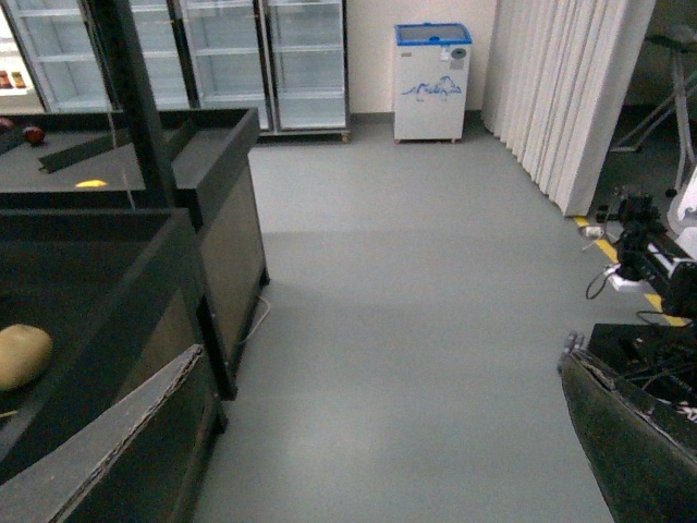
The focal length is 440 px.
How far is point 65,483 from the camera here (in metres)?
0.061

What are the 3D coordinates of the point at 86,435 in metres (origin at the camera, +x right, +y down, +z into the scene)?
(-0.043, 0.028, 0.070)

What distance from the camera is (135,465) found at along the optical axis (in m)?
0.072

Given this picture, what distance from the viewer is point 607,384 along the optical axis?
0.084 meters

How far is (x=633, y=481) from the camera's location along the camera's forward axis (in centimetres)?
7.8

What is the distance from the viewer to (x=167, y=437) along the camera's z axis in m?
0.081

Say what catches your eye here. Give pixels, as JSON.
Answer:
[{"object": "blue lid", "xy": [432, 33]}]

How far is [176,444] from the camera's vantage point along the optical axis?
0.280ft

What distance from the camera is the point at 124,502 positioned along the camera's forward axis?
70 mm

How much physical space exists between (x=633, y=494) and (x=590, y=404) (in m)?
0.017

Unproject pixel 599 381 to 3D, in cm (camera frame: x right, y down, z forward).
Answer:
(5.0, 2.3, 8.6)

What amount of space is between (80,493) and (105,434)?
0.037ft

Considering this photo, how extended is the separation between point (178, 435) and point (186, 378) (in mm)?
11

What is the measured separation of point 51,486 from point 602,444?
9.5 cm

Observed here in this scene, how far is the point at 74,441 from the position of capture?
6.9 cm
